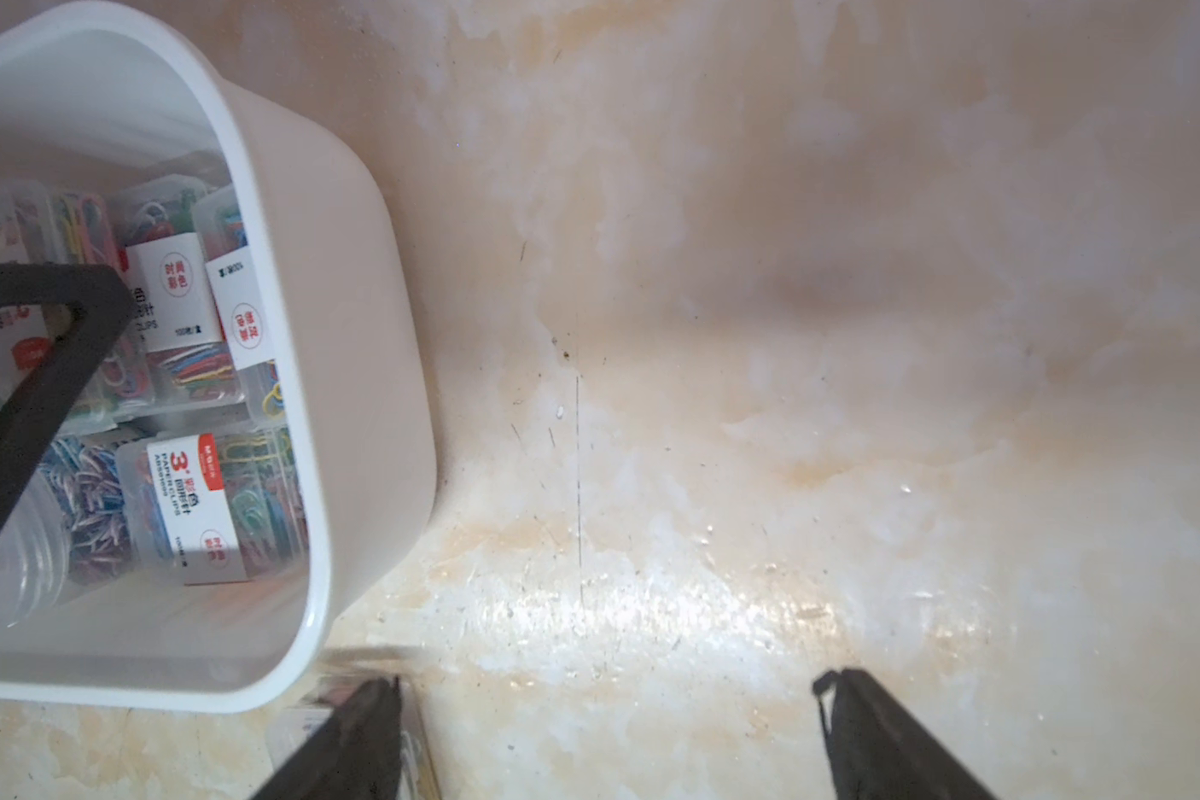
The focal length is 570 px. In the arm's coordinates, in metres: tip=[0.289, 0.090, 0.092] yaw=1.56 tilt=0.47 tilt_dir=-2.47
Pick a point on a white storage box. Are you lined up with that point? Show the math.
White storage box: pixel (93, 103)
Going straight down, the gripper lands at: (695, 545)
Error right in the image ≈ -0.162 m
Error up in the image ≈ 0.119 m
Image right, in the arm's axes = (cos(yaw), sin(yaw)) = (cos(1.56), sin(1.56)) = (0.011, 1.000)
Image up, in the arm's axes = (-sin(yaw), cos(yaw)) = (-1.000, 0.011)
Move = error right × image right + error up × image up = -0.162 × (0.011, 1.000) + 0.119 × (-1.000, 0.011) = (-0.121, -0.161) m
Goal = tip + move = (0.289, 0.090) + (-0.121, -0.161) = (0.168, -0.071) m
Distance to move = √((-0.121)² + (-0.161)²) = 0.201 m
Lined up (within 0.02 m)? 0.201 ≥ 0.02, so no
